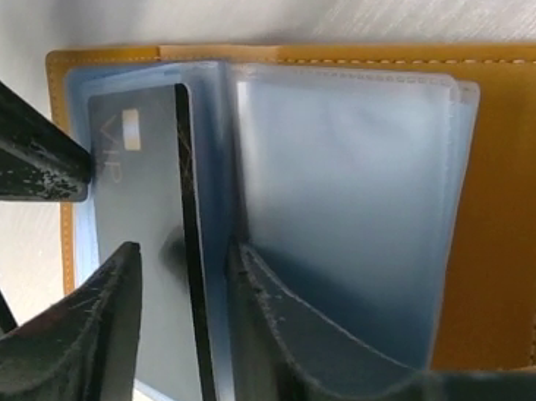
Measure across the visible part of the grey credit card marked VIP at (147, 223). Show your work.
True span ~ 8.4 cm
Edge pixels: (135, 91), (164, 396)
Span in the image = sqrt((164 - 135)**2 + (396 - 91)**2) = 306 px
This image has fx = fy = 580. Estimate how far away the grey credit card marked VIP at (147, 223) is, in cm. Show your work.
Depth = focal length * true span / span in the image = 580 * 8.4 / 306 = 15.9 cm
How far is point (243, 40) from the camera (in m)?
0.139
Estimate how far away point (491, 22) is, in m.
0.099
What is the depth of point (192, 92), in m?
0.135
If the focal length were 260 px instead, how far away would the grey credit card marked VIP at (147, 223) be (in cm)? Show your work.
Depth = focal length * true span / span in the image = 260 * 8.4 / 306 = 7.1 cm
